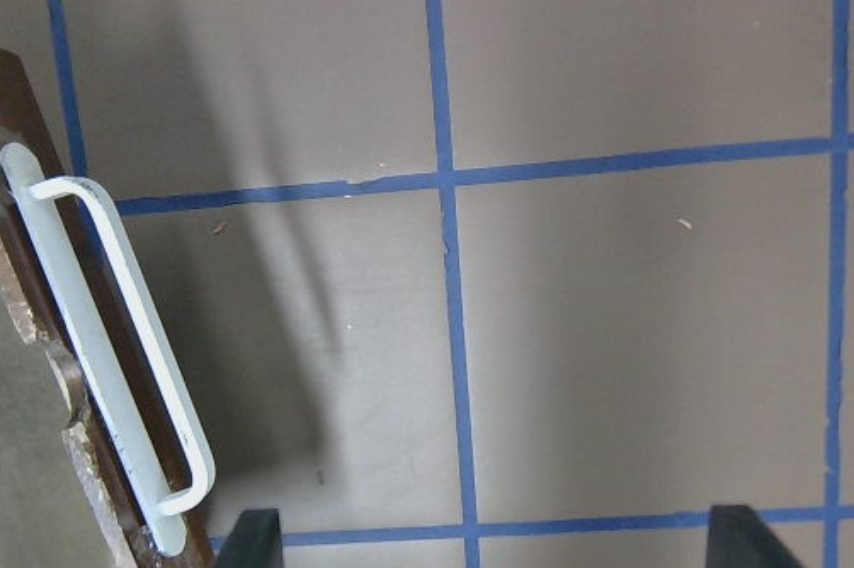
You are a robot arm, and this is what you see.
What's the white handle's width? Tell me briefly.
Side to side, the width of the white handle is about 39 mm.
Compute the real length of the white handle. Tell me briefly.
Along its longest axis, the white handle measures 164 mm.
